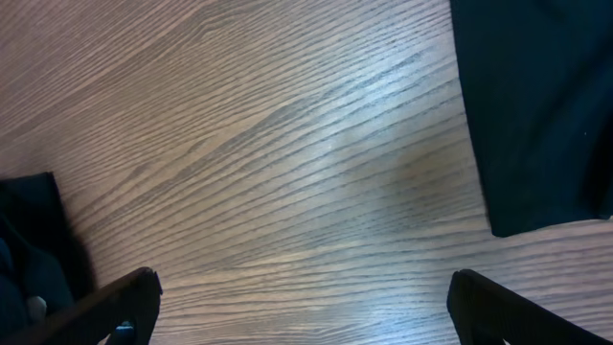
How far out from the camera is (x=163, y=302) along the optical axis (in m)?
0.326

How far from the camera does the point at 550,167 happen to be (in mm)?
201

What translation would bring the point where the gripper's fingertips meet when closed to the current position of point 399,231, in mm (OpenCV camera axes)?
(75, 12, 146)

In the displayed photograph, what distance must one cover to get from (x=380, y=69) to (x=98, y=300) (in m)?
0.213

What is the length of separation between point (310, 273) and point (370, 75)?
0.558 ft

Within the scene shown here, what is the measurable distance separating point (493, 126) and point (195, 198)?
0.251 metres

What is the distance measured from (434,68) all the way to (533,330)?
190 millimetres

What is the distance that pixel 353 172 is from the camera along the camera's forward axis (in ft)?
0.800

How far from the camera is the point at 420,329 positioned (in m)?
0.249

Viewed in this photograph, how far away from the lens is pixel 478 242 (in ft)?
0.739

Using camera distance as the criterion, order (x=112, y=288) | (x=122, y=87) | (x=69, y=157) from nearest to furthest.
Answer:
(x=112, y=288)
(x=122, y=87)
(x=69, y=157)

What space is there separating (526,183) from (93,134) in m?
0.384

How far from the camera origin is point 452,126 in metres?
0.218

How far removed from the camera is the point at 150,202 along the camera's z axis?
30.8 cm

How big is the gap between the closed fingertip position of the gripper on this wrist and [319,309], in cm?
19.8

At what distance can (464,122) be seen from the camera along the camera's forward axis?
0.215 m

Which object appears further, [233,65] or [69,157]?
[69,157]

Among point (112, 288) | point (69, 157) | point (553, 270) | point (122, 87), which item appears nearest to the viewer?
point (112, 288)

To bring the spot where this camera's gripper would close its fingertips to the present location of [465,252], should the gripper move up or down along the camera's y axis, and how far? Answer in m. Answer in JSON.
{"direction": "down", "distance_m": 0.025}

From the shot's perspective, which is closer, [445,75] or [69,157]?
[445,75]

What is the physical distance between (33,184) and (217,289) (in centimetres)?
23.4

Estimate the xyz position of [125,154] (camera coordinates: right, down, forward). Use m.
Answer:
(-0.177, -0.016, 0.308)

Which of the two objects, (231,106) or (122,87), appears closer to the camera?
(231,106)

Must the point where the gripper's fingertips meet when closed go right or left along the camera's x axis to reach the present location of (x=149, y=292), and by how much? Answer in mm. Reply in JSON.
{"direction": "left", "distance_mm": 45}

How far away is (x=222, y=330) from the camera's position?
0.309 m

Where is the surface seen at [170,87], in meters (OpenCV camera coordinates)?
(-0.120, -0.076, 0.280)

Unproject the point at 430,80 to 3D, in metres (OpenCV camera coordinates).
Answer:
(0.089, -0.063, 0.217)
